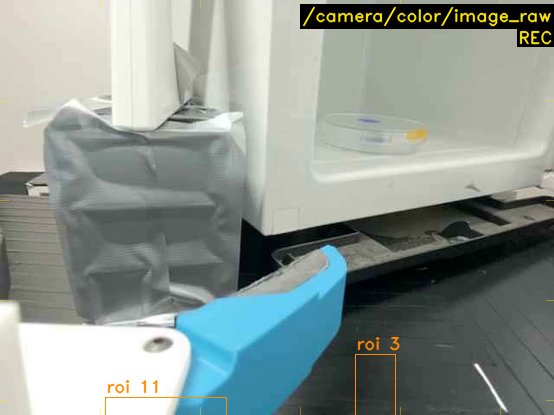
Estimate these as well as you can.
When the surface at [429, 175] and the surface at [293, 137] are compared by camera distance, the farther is the surface at [429, 175].
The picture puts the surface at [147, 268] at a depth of 0.203 m.
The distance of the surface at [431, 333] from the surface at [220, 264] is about 0.127 m.
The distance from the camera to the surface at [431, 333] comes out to 0.219 m.
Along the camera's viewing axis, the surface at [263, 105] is 0.213 m out.
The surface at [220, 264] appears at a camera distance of 0.210 m.
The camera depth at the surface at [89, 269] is 0.197 m.
